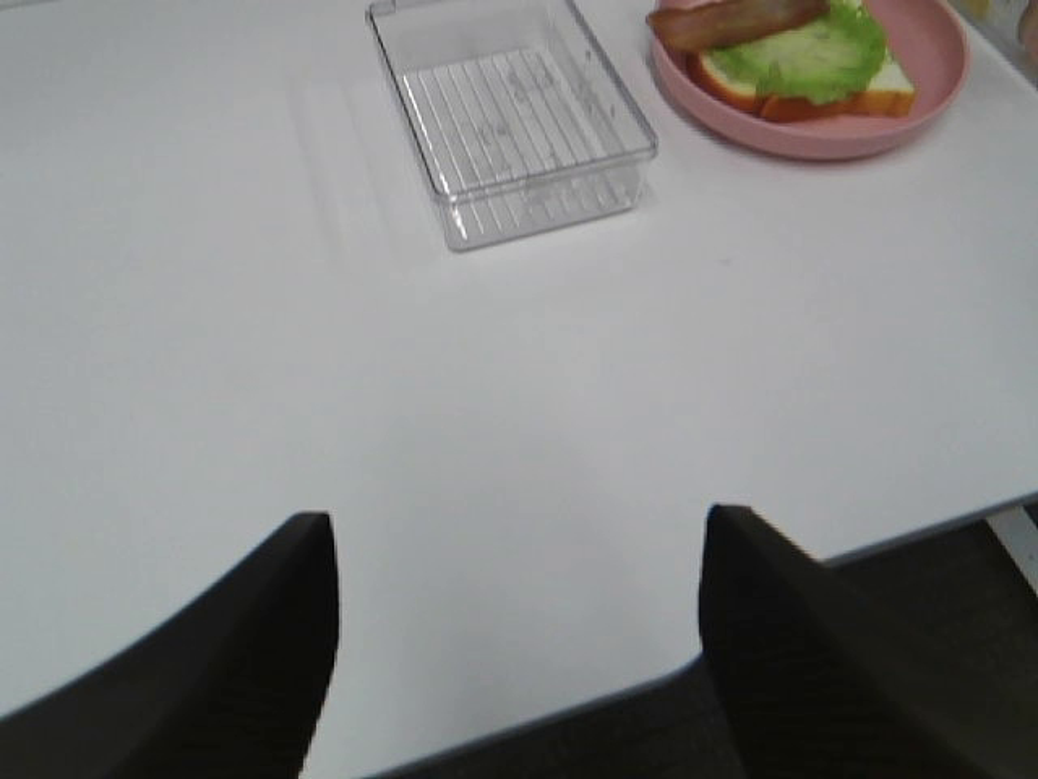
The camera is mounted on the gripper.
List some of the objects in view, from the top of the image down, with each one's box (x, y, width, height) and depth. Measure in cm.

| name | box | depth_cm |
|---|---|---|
| pink plate | [652, 0, 316, 159] | 55.8 |
| clear plastic basket | [368, 0, 289, 250] | 54.0 |
| green lettuce leaf | [707, 0, 180, 105] | 53.4 |
| bread slice | [686, 47, 230, 75] | 52.1 |

